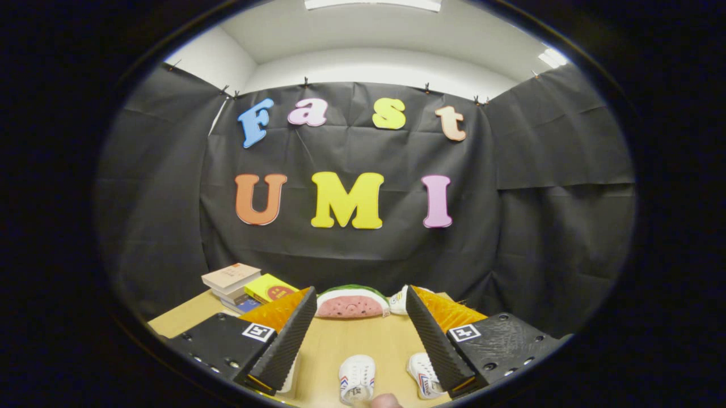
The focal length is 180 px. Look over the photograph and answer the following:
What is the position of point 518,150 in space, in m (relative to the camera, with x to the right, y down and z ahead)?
(0.877, -0.387, 0.739)

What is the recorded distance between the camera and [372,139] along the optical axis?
0.935 m

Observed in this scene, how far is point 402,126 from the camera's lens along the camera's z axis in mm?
952

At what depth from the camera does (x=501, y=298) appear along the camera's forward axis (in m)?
0.727

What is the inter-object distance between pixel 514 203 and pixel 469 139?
20.92 inches

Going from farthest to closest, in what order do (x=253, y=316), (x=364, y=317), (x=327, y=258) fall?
(x=327, y=258)
(x=364, y=317)
(x=253, y=316)

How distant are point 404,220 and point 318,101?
99.4cm

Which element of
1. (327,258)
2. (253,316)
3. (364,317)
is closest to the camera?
(253,316)

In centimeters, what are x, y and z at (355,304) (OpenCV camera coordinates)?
(-4.6, 39.2, 56.5)

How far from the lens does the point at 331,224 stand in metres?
0.895

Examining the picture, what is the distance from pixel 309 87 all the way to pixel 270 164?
702 millimetres

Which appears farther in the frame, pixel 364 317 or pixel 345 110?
pixel 345 110

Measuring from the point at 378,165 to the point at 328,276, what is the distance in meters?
0.704

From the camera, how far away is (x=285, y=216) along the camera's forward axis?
88.4cm

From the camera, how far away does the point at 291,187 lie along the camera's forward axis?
90.5 cm

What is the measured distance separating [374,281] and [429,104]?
1287 millimetres

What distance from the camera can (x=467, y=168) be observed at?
3.051ft

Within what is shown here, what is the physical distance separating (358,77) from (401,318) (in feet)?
5.311

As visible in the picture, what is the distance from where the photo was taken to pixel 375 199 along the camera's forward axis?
91.3 cm

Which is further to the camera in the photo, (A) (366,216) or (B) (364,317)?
(A) (366,216)

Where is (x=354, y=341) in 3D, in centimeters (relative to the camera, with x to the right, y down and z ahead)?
(-4.3, 48.3, 42.2)

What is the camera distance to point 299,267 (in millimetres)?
849
